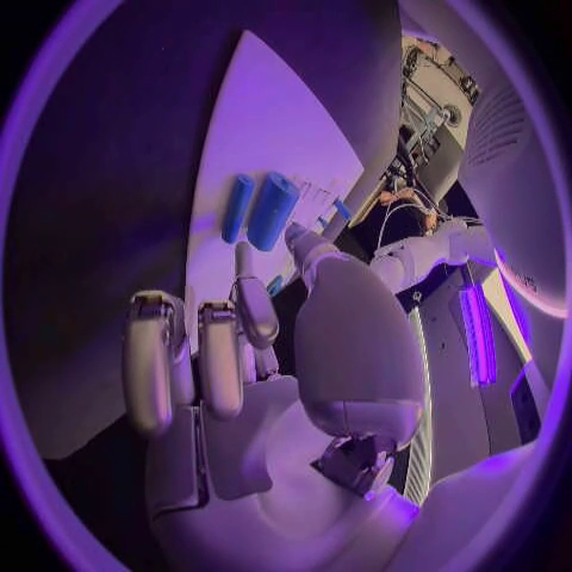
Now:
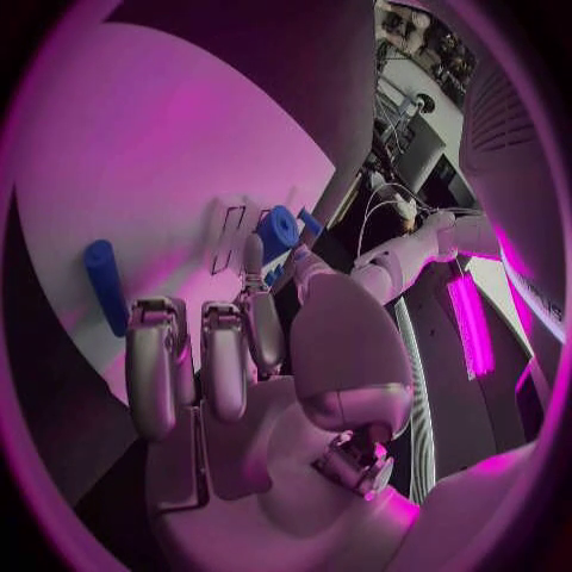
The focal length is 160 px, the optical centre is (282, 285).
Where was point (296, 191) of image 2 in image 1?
[335, 181]
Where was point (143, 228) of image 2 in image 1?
[257, 177]
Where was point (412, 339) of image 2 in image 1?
[423, 349]
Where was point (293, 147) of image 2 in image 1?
[338, 150]
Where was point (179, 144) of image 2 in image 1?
[288, 137]
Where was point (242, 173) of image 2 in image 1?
[309, 162]
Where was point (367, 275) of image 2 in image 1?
[383, 265]
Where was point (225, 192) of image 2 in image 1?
[299, 172]
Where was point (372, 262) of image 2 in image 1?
[389, 254]
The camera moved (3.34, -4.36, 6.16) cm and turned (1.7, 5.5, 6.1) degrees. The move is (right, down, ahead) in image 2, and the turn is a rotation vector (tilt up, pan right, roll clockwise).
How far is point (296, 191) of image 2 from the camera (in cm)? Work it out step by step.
Match in image 1: (335, 181)
Lens distortion: too large to triangulate
Estimated depth ≈ 20.0 cm
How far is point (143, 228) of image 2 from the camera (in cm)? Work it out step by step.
Match in image 1: (257, 177)
Lens distortion: too large to triangulate
Estimated depth ≈ 6.5 cm
